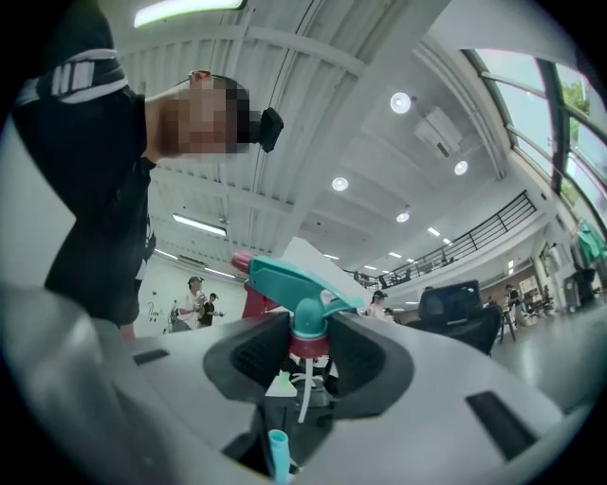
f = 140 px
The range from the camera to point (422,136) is 274 centimeters.
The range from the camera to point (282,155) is 156 centimeters.
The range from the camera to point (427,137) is 271 centimeters.
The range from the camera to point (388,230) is 564 centimeters.
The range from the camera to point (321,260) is 452 centimeters.
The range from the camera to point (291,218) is 219 centimeters.
